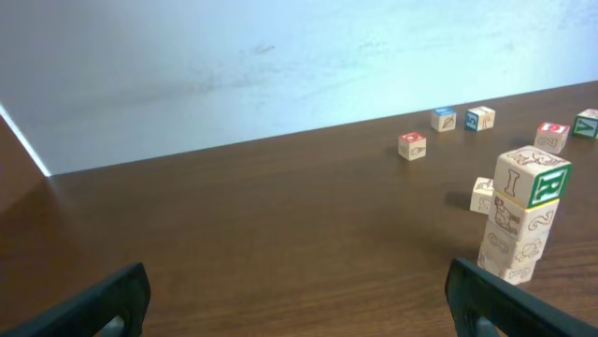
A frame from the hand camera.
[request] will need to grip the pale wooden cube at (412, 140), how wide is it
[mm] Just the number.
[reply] 39
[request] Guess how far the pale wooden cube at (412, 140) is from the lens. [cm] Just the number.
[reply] 45.2
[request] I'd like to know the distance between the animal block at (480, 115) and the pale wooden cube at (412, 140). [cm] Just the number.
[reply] 14.0
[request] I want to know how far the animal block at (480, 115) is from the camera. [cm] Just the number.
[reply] 49.1
